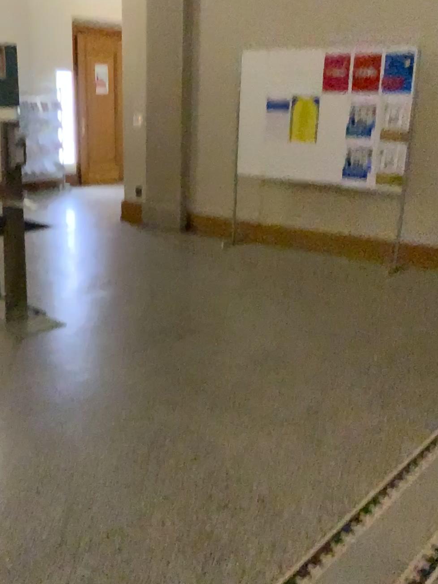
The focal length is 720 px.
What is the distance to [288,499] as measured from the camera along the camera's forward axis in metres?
2.91

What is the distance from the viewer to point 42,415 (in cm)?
359

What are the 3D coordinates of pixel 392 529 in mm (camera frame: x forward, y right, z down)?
(2724, 658, 902)

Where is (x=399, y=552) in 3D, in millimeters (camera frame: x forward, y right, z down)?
(2582, 648, 940)

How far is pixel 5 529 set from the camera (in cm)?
260

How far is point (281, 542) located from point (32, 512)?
951mm

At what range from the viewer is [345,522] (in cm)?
276

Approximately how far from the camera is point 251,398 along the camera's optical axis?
3.90m

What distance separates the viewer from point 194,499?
288cm

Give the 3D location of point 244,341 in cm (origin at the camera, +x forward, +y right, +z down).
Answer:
(479, 17, 33)

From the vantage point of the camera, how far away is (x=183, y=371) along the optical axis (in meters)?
4.25

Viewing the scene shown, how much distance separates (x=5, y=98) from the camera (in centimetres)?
469

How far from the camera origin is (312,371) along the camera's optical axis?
14.2 feet
